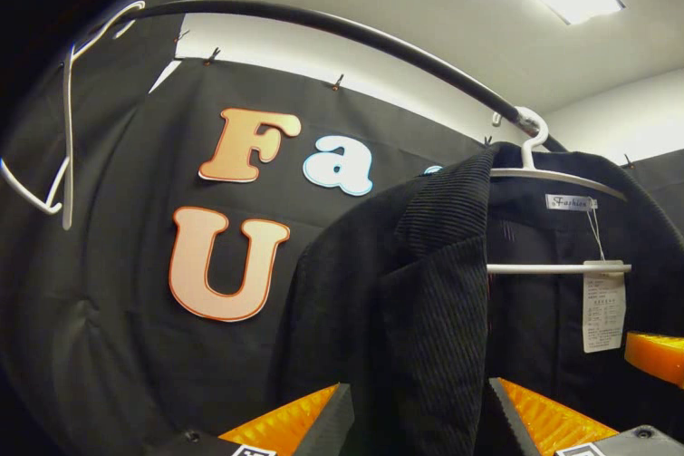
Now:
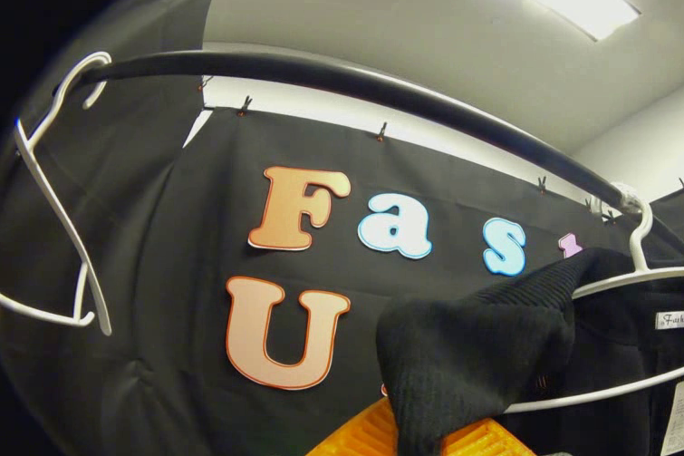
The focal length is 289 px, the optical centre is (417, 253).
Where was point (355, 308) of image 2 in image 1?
[294, 237]
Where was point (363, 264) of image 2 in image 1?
[305, 197]
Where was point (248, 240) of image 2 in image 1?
[199, 172]
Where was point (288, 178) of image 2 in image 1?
[243, 118]
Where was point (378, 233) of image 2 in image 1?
[322, 170]
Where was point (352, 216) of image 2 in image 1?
[299, 154]
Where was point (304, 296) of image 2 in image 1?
[247, 225]
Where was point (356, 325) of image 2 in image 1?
[293, 253]
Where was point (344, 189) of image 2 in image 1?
[295, 130]
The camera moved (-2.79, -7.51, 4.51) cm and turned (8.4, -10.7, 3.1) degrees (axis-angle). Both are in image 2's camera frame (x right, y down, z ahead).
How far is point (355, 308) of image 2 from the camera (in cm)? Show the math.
Match in image 1: (294, 237)
Lens distortion: too large to triangulate
Depth: about 68.9 cm
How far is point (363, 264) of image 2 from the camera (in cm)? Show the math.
Match in image 1: (305, 197)
Lens distortion: too large to triangulate
Depth: about 74.6 cm
